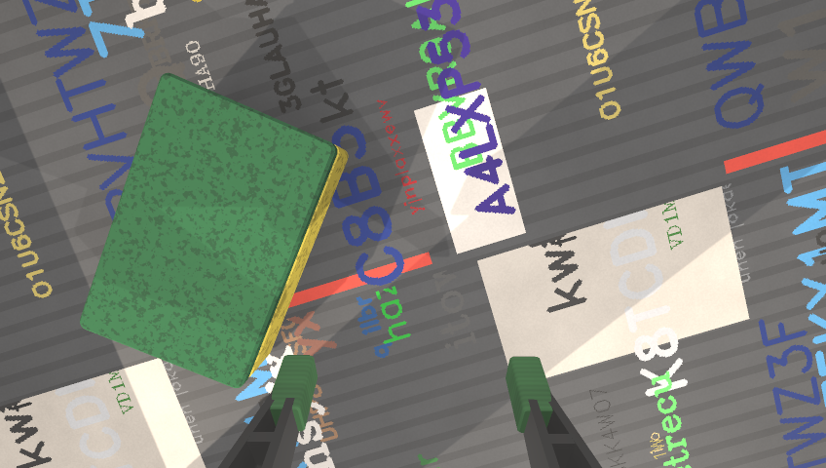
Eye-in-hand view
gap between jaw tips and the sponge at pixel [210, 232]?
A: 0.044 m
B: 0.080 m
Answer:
B
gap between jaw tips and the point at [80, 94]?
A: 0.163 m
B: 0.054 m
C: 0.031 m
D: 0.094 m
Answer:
A
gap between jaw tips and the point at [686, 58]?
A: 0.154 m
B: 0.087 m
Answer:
A
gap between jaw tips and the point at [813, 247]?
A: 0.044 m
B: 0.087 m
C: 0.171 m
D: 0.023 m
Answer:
C
